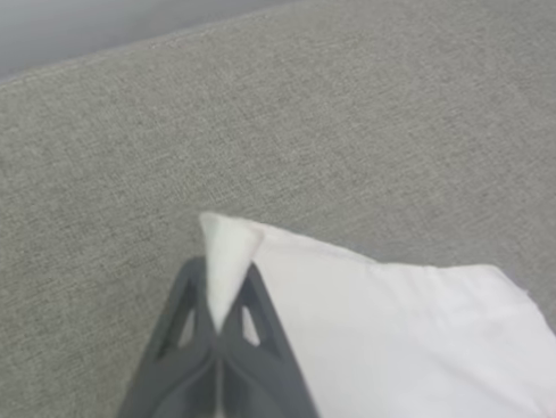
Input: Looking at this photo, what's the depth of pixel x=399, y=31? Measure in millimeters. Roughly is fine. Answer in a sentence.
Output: I'd say 292 millimeters.
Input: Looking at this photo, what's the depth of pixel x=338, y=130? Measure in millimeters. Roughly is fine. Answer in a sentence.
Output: I'd say 252 millimeters.
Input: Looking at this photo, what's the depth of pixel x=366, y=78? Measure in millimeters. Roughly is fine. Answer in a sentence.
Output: I'd say 271 millimeters.
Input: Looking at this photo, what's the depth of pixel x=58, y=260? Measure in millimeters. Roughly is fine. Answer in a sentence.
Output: I'd say 193 millimeters.
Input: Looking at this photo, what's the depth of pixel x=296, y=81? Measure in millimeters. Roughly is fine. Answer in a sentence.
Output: I'd say 261 millimeters.
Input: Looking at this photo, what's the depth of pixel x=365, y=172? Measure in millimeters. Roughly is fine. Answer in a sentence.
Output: I'd say 244 millimeters.
